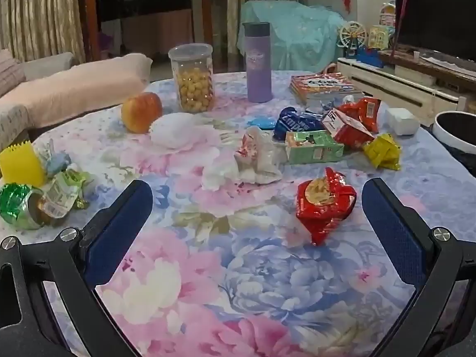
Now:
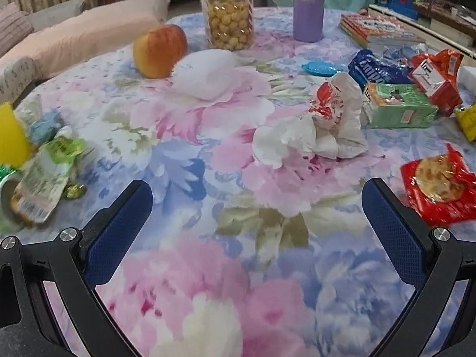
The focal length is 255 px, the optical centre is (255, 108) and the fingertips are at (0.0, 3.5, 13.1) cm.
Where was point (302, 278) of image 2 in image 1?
[221, 251]
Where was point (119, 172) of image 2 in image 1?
[112, 193]
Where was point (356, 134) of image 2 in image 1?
[270, 167]
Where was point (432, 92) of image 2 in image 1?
[334, 134]
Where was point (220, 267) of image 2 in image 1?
[172, 243]
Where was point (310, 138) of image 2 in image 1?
[235, 170]
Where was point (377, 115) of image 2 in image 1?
[292, 155]
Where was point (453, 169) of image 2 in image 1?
[330, 184]
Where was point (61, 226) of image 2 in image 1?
[67, 226]
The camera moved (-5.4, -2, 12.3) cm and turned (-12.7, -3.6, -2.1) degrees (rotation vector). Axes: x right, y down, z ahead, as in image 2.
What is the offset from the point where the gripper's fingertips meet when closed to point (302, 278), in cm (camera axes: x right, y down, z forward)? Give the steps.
Same point in image 1: (221, 251)
Lens distortion: large, but it mostly cancels out here
Corrected for the turn = (221, 251) rotated by (12.7, 3.6, 2.1) degrees = (236, 182)
Disparity in y = 182 - 278 = -96 px
Pixels from centre = 182 - 108 = 74 px
Depth = (focal length * move down - pixels from centre * move ahead) / disparity = (255 * (-2) - 74 * 12.3) / (-96) = (-510 - 910.2) / (-96) = -1420.2 / (-96) = 14.8 cm
Right of the camera: about 3.3 cm
Down from the camera: about 11.9 cm
Offset = (right, down, depth) - fingertips = (3.3, 11.9, 14.8) - (0.0, 3.5, 13.1) = (3.3, 8.4, 1.7) cm
Would the fingertips close on that exact spot? no
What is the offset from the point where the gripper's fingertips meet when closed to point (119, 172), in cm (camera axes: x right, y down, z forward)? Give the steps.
Same point in image 1: (112, 193)
Lens distortion: too large to triangulate
Depth: about 21.8 cm
Right of the camera: about -13.3 cm
Down from the camera: about 6.3 cm
Offset = (right, down, depth) - fingertips = (-13.3, 6.3, 21.8) - (0.0, 3.5, 13.1) = (-13.3, 2.8, 8.7) cm
Would the fingertips close on that exact spot? no
